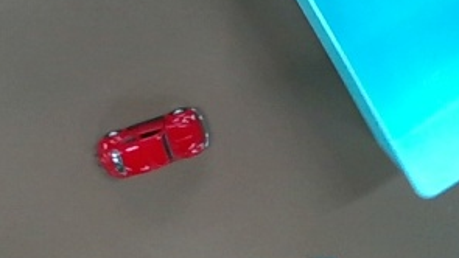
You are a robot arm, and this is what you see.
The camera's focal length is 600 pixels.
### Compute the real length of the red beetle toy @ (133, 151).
Around 93 mm

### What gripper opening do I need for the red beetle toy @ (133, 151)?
Around 38 mm

